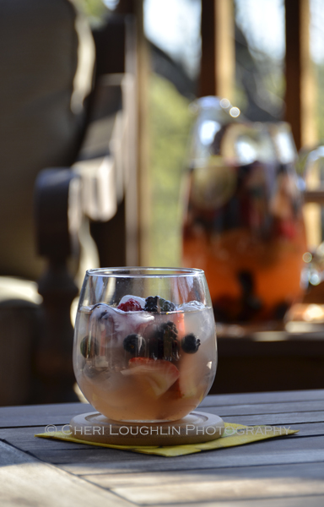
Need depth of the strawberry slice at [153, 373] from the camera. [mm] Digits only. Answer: 650
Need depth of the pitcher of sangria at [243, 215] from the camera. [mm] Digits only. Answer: 1043
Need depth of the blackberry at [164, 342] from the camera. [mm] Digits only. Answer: 652
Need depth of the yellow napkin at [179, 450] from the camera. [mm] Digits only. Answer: 634
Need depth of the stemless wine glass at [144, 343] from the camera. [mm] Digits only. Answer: 651
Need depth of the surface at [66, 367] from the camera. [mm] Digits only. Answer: 1159
